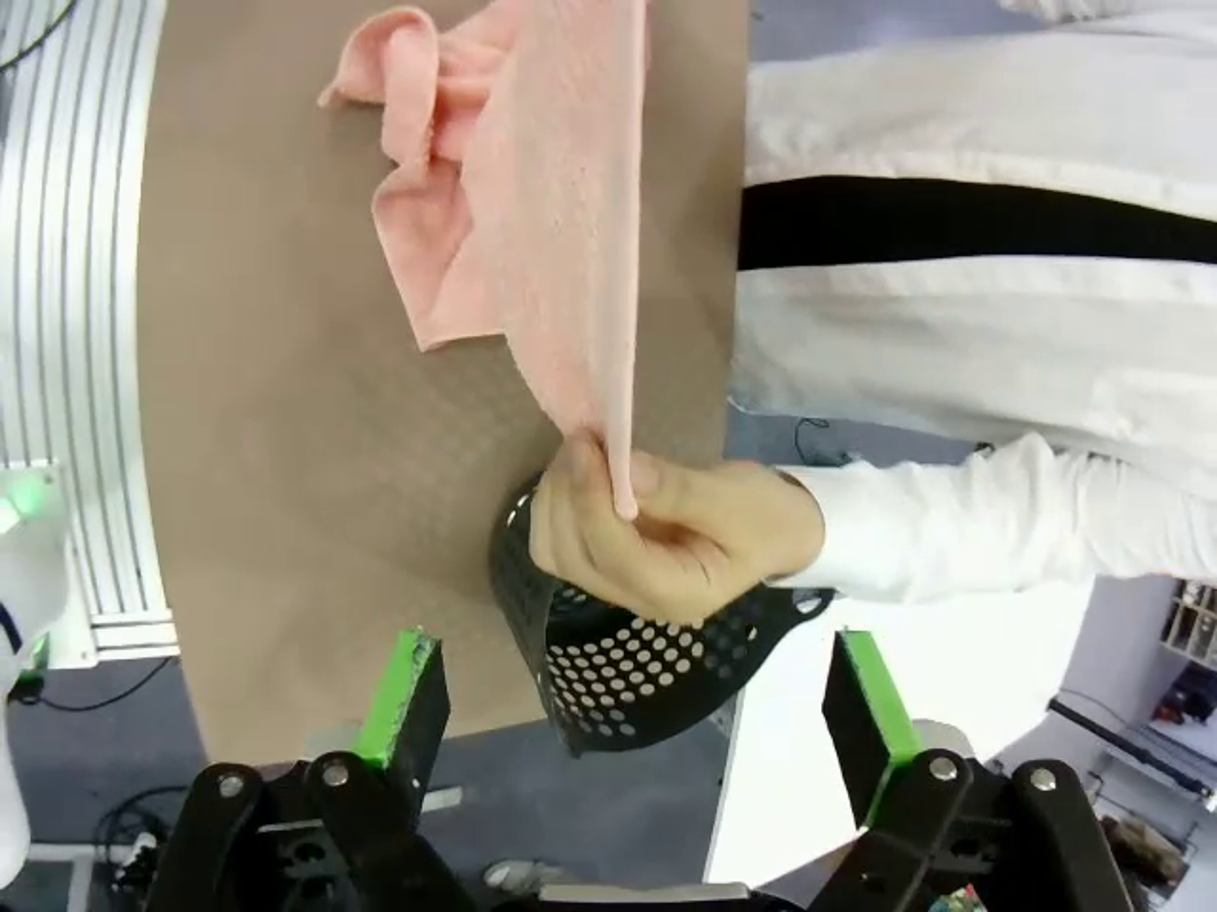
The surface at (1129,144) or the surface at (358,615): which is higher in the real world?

the surface at (1129,144)

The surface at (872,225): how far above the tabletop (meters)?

around 0.178 m

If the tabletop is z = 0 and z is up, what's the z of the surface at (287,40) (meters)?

around 0.000 m

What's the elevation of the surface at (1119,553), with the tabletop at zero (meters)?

around 0.451 m

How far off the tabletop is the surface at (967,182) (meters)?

around 0.274 m

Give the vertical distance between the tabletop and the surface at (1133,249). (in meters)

around 0.422 m

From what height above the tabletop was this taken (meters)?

around 0.617 m

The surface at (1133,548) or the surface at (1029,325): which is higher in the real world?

the surface at (1133,548)

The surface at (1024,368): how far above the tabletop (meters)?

around 0.330 m

